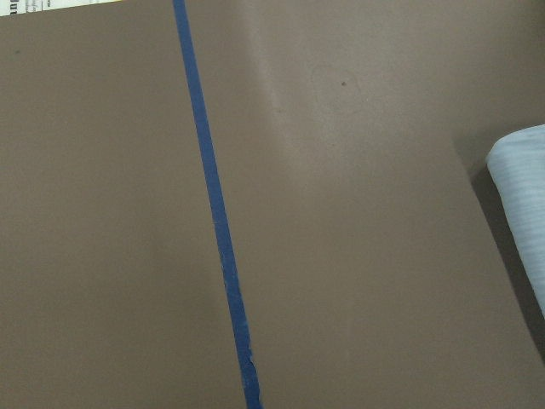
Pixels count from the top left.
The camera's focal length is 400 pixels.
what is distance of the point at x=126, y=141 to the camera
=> The camera is 30.1 cm from the point at x=126, y=141.
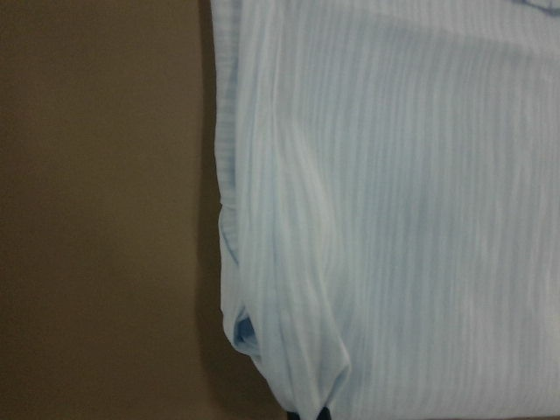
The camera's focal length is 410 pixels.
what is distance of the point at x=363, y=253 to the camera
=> The camera is 16.8 cm from the point at x=363, y=253.
